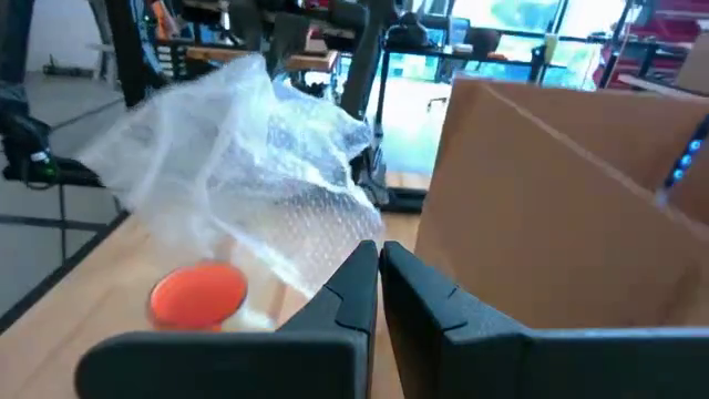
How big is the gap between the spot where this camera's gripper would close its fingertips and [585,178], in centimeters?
9.1

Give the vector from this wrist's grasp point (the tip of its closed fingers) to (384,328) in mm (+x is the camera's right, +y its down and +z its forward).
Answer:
(23, 123, 289)

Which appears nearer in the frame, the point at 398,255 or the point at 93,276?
the point at 398,255

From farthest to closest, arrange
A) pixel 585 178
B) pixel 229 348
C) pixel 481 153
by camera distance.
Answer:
pixel 481 153, pixel 585 178, pixel 229 348

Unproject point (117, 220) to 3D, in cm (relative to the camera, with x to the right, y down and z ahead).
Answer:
(-33.8, 2.7, 50.8)

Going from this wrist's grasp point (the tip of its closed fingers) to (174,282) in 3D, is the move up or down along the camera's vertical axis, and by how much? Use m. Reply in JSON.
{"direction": "down", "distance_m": 0.051}

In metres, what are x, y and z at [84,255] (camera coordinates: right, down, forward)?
(-0.338, 0.068, 0.445)

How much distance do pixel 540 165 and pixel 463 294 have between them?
124 millimetres

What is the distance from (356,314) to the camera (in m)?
0.063

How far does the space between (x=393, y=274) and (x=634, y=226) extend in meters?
0.090

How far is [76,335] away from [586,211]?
452mm

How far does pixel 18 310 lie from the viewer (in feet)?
1.220

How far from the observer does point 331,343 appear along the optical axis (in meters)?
0.035

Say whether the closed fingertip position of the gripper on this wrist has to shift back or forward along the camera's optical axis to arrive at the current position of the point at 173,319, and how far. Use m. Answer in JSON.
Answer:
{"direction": "forward", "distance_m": 0.166}

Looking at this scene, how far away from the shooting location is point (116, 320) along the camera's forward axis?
1.239ft

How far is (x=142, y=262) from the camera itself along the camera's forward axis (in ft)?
1.480

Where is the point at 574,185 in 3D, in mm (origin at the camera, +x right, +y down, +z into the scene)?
(90, -6, 147)

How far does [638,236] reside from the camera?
11.7 cm

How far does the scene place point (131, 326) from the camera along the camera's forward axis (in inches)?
14.67

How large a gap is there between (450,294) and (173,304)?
0.914 feet

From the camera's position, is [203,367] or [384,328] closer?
[203,367]

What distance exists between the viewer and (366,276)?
0.079 m

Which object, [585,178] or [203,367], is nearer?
[203,367]

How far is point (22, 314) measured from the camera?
371mm

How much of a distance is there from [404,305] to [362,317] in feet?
0.059

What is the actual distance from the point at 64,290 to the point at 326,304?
0.472m

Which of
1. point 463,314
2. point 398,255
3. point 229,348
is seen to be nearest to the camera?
point 229,348
